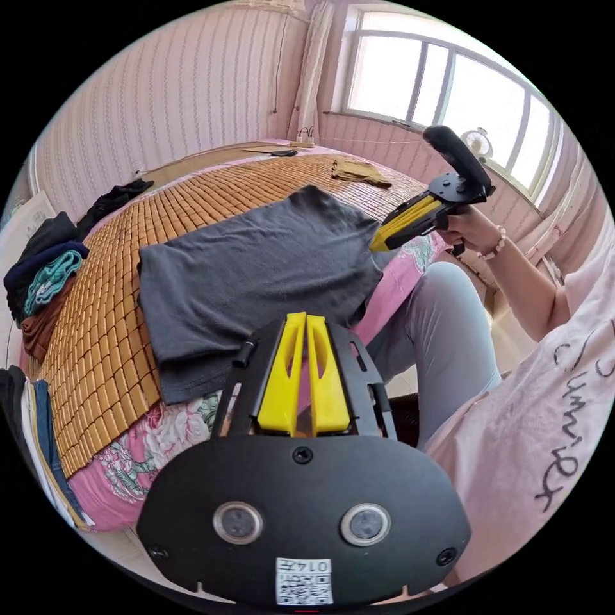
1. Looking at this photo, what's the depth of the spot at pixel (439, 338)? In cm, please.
Roughly 31 centimetres
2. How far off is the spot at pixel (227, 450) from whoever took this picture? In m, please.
Roughly 0.04 metres
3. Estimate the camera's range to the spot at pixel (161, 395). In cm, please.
Roughly 14 centimetres
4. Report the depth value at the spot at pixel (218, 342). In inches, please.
Roughly 7 inches
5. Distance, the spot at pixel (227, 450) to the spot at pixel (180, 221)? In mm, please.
Roughly 501 millimetres
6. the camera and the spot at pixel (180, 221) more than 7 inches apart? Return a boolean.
True
